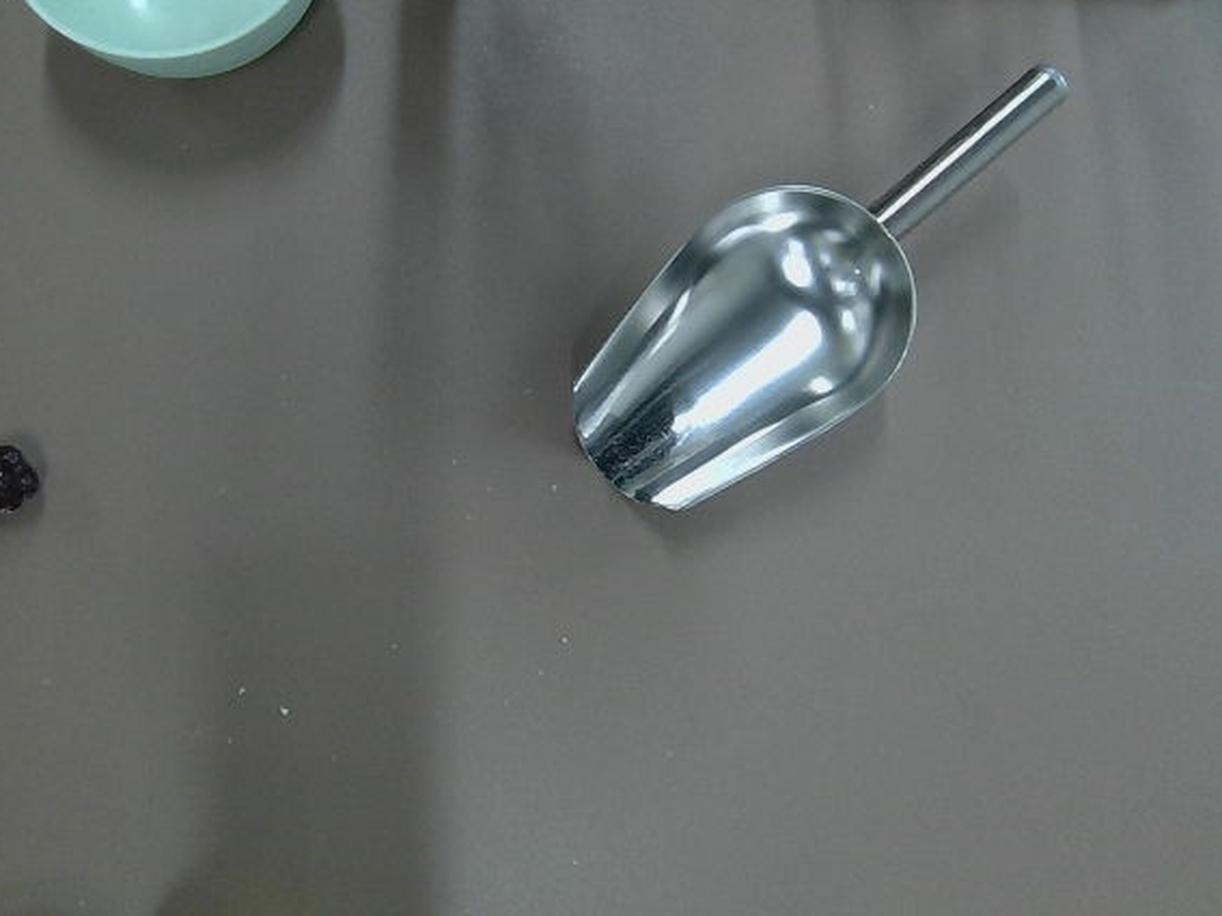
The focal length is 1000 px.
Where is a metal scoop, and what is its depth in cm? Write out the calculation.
Position in the image: (770, 328)
Opposite edges: (774, 190), (894, 369)
Size in the image = sqrt((894 - 774)^2 + (369 - 190)^2) = 216 px
Physical size ≈ 8.7 cm
Distance = focal length * physical size / size in the image = 1000 * 8.7 / 216 = 40.3 cm
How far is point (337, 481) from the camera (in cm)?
42.3
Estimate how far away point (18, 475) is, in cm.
41.1
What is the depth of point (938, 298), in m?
0.440
